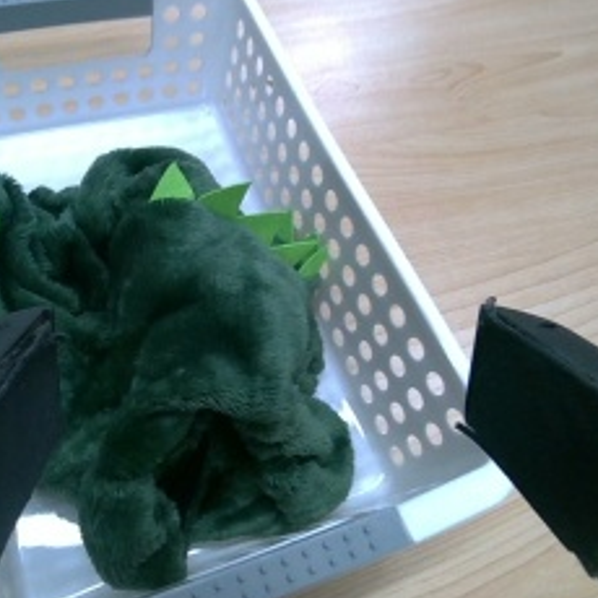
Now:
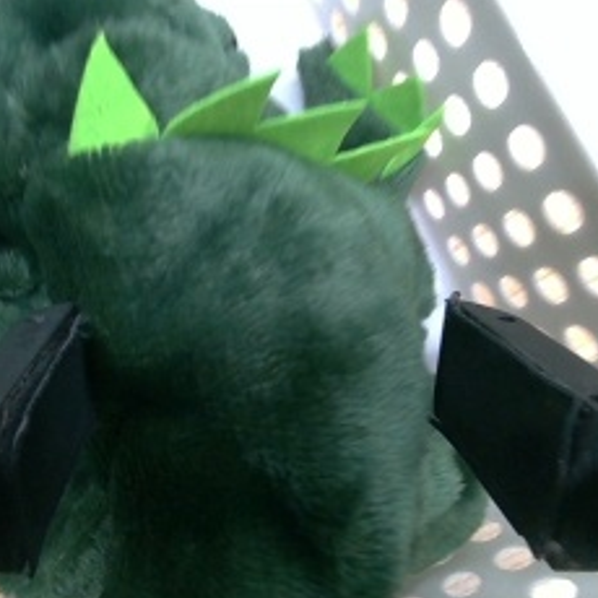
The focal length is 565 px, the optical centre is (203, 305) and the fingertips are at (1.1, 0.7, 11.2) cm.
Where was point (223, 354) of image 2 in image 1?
[213, 275]
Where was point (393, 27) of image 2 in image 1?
[305, 209]
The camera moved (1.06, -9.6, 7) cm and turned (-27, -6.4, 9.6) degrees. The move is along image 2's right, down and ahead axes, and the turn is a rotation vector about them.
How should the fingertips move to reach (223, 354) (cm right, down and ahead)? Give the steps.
Match in image 1: (213, 275)
Lens distortion: small
With the camera's turn undone = (213, 275) rotated by (27, 6.4, -9.6) degrees = (253, -30)
Parallax in y = -30 - 354 = -384 px
Pixels from centre = -30 - 305 = -335 px
Depth = (focal length * move down - pixels from centre * move ahead) / parallax = (565 * (-9.6) - (-335) * 7) / (-384) = (-5424 - (-2345)) / (-384) = -3079 / (-384) = 8.0 cm
Right of the camera = (x - centre x) * depth / focal length = (223 - 203) * 8.0 / 565 = 0.3 cm
Down from the camera = (y - centre y) * depth / focal length = (354 - 305) * 8.0 / 565 = 0.7 cm
From the fingertips = (right, down, depth) - fingertips = (0.3, 0.7, 8.0) - (1.1, 0.7, 11.2) = (-0.8, 0.0, -3.2) cm
Between the fingers? maybe
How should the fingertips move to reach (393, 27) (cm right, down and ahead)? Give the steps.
Match in image 1: (305, 209)
Lens distortion: small
With the camera's turn undone = (305, 209) rotated by (27, 6.4, -9.6) degrees = (357, -152)
Parallax in y = -152 - 27 = -179 px
Pixels from centre = -152 - 305 = -457 px
Depth = (focal length * move down - pixels from centre * move ahead) / parallax = (565 * (-9.6) - (-457) * 7) / (-179) = (-5424 - (-3199)) / (-179) = -2225 / (-179) = 12.4 cm
Right of the camera = (x - centre x) * depth / focal length = (393 - 203) * 12.4 / 565 = 4.2 cm
Down from the camera = (y - centre y) * depth / focal length = (27 - 305) * 12.4 / 565 = -6.1 cm
From the fingertips = (right, down, depth) - fingertips = (4.2, -6.1, 12.4) - (1.1, 0.7, 11.2) = (3.1, -6.8, 1.2) cm
Between the fingers? no
